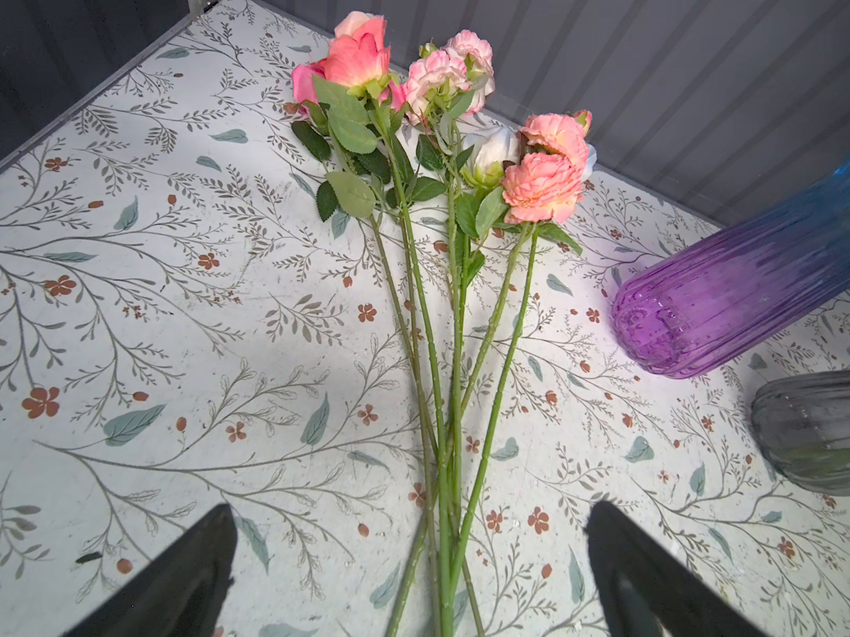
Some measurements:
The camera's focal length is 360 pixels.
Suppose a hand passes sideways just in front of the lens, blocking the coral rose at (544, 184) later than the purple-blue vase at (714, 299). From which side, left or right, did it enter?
right

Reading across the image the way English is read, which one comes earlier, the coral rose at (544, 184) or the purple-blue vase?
the coral rose

